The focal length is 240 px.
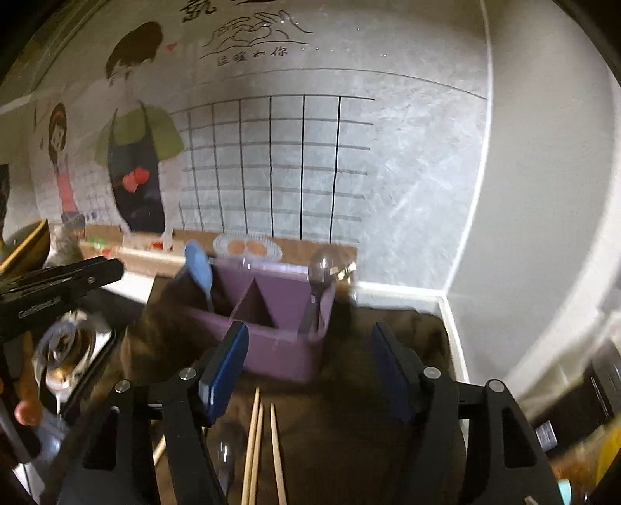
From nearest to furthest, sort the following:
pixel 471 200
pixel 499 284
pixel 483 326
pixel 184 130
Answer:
pixel 499 284 < pixel 483 326 < pixel 471 200 < pixel 184 130

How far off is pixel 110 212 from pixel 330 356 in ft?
1.731

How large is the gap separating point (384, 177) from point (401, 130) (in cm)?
6.2

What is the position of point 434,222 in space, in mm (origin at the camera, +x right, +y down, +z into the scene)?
(163, -54, 278)

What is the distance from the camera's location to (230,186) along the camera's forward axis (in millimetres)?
307

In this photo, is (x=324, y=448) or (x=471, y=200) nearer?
(x=324, y=448)

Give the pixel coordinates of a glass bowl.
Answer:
(70, 349)

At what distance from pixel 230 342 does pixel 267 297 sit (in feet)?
0.645

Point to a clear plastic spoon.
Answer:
(324, 272)

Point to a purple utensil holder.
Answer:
(271, 330)

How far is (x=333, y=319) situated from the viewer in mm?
339

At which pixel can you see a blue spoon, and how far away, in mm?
[198, 270], 277 mm

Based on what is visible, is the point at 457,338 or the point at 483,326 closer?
the point at 483,326

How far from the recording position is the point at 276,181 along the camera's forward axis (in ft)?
0.957

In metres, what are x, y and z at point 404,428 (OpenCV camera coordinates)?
(0.104, 0.182, 0.203)

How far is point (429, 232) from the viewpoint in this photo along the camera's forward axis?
28.7 centimetres

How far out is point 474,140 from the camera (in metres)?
0.208

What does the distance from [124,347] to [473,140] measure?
1.795 ft

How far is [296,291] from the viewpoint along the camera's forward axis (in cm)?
27.3

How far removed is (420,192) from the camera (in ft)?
0.859

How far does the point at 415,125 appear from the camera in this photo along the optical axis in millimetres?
220
